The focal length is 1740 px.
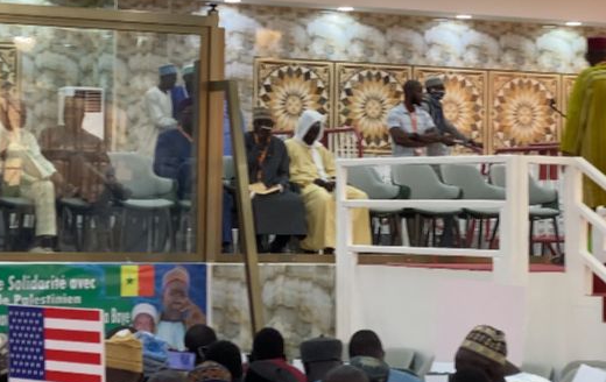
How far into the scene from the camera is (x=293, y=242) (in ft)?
46.8

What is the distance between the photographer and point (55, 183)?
470 inches

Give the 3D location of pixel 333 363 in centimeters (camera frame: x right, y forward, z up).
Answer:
(14, 782, -77)

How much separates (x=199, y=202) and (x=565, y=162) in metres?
2.98

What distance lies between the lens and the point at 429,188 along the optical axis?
15.0 metres

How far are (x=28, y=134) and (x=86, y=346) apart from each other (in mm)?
6734

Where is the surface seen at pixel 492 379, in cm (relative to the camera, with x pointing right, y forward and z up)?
(73, 683, -72)

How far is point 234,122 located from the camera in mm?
12298

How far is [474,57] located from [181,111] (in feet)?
33.1

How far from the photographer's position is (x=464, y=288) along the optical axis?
11.1 metres

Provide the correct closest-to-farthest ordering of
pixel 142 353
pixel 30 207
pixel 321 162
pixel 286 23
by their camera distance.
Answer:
pixel 142 353, pixel 30 207, pixel 321 162, pixel 286 23

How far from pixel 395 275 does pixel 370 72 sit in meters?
9.55

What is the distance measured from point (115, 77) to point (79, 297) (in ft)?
5.21

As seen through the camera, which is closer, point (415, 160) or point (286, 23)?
point (415, 160)

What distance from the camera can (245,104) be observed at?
2063 centimetres

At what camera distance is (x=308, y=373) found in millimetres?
7964

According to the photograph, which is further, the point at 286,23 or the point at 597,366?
the point at 286,23

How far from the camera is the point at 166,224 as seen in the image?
12316 mm

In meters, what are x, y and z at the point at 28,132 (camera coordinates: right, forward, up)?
(-1.87, 11.81, 0.40)

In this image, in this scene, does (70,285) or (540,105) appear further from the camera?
(540,105)

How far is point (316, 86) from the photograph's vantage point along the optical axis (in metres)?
20.9

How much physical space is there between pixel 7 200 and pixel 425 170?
15.0 ft

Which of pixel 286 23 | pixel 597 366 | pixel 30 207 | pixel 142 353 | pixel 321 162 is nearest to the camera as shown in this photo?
pixel 142 353
